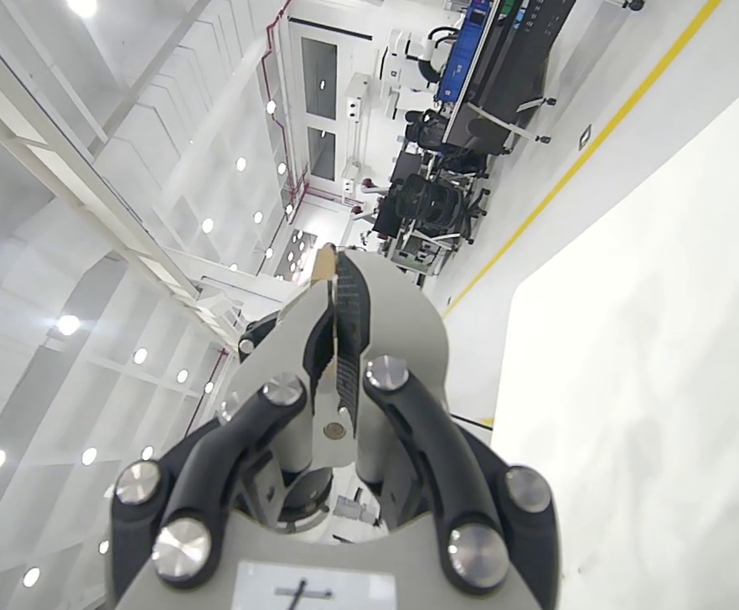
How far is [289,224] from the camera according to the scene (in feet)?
26.77

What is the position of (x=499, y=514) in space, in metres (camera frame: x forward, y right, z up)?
(0.086, 0.026, -0.042)

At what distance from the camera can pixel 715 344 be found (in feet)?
1.03

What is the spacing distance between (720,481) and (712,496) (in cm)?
1.1

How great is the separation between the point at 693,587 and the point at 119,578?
1.129 feet

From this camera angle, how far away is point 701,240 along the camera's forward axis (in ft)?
1.18

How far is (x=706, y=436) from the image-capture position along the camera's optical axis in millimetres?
298

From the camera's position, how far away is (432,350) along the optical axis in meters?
0.11

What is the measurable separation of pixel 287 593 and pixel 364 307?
75 mm

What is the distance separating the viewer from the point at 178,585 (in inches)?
2.48

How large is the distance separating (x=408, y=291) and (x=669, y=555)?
1.009 ft

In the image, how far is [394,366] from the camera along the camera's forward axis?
0.345 ft

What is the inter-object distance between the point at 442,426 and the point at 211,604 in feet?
0.19

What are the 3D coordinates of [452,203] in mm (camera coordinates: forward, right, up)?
(4842, 976, 1228)

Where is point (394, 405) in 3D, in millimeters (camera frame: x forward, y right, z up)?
(97, 6, -23)

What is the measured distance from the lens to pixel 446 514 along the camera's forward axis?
0.259ft

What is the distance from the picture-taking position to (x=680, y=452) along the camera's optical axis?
0.31m

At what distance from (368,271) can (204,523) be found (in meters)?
0.09
